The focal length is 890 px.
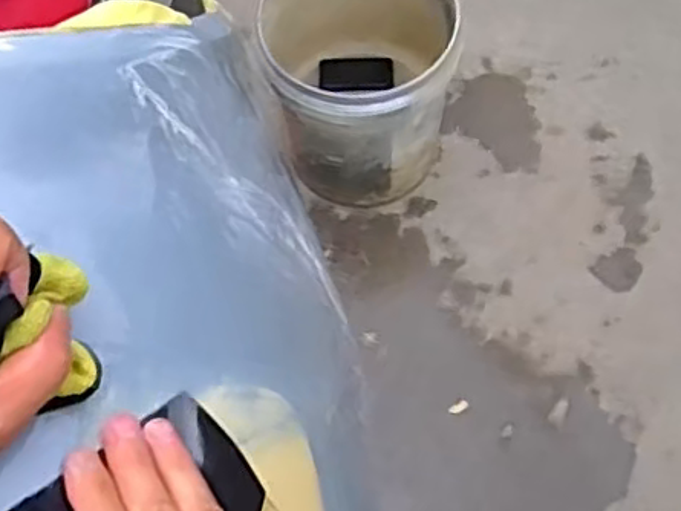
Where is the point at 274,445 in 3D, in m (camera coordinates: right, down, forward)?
(-0.032, 0.092, 0.447)

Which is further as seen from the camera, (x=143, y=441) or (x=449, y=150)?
(x=449, y=150)

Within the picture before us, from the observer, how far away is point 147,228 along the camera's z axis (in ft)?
1.525

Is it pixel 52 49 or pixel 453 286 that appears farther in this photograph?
pixel 453 286

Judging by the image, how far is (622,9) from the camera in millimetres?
1604

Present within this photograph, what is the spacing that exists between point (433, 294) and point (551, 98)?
0.434m

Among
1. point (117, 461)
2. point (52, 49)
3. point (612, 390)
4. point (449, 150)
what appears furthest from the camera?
point (449, 150)

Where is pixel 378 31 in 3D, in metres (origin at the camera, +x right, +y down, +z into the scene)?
(0.066, -0.394, 1.529)

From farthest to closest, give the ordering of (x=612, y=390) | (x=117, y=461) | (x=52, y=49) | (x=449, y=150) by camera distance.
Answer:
(x=449, y=150) → (x=612, y=390) → (x=52, y=49) → (x=117, y=461)

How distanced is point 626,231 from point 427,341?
15.75 inches

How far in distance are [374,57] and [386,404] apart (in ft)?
1.944

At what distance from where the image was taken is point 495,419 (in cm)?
136.6

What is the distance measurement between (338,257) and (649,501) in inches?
23.20

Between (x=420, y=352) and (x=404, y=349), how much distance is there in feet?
0.078

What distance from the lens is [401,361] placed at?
4.567 feet

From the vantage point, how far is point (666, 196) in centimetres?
149.9

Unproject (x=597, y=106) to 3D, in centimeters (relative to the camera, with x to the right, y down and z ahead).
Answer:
(45.7, -26.7, 157.1)

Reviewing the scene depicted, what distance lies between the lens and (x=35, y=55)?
0.418 meters

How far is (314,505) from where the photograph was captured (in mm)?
462

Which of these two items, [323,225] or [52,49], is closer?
[52,49]

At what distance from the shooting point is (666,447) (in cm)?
131.5

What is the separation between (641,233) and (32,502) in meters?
1.307

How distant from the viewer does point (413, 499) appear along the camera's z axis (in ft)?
4.297
